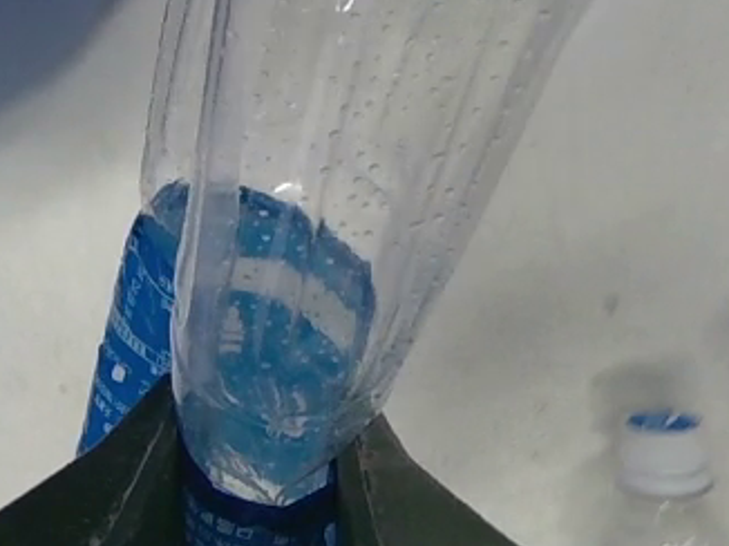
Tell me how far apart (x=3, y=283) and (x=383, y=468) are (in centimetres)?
33.5

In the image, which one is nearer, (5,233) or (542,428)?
(542,428)

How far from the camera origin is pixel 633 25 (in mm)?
353

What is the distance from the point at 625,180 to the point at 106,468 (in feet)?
0.968

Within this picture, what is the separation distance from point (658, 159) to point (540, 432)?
0.118m

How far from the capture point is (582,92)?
35.7cm

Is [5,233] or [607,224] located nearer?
[607,224]

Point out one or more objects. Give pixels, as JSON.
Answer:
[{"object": "blue-label bottle", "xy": [392, 90]}]

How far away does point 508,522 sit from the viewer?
367 millimetres

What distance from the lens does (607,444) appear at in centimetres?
36.1

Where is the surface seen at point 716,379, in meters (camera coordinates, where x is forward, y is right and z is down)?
(0.354, 0.138, 0.042)

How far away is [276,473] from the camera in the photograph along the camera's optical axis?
113mm

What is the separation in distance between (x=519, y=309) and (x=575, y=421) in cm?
5.1

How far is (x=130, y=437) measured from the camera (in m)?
0.110

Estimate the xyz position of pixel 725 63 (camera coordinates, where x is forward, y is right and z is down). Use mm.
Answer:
(350, 138, -80)

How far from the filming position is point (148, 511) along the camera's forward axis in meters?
0.091

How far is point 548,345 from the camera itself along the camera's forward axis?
36.2 cm
